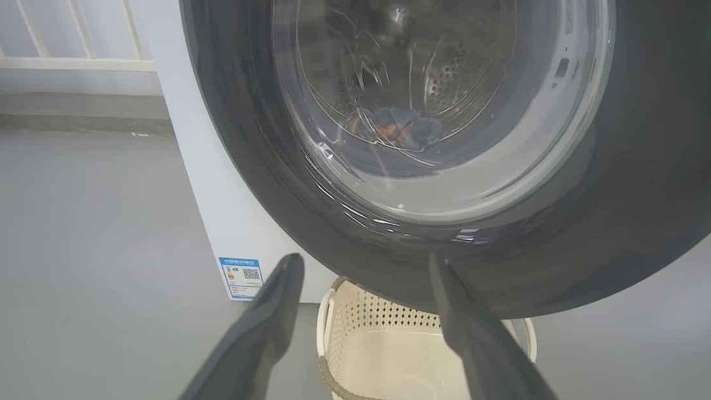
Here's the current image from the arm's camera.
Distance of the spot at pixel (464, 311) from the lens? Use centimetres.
About 7.4 centimetres from the camera.

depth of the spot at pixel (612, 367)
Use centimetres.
Close to 51.8 centimetres.

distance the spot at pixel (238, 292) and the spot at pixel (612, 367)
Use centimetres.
About 72.6 centimetres apart.

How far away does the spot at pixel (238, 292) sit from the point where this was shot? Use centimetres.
Approximately 60.6 centimetres.

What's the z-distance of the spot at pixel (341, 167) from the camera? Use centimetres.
Roughly 42.3 centimetres.

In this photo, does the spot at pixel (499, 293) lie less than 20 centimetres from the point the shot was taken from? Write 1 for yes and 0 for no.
0

